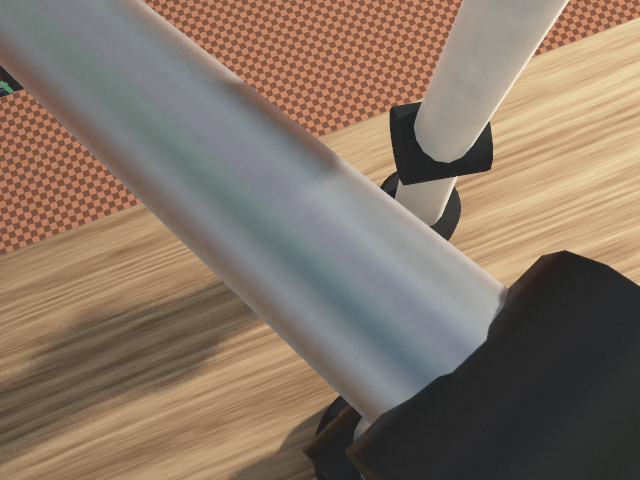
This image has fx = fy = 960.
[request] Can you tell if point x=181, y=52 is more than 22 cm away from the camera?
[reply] yes
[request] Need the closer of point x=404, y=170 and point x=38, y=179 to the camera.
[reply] point x=404, y=170
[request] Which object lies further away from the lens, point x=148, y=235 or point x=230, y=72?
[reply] point x=148, y=235
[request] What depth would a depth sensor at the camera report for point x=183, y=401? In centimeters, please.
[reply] 82.2 cm
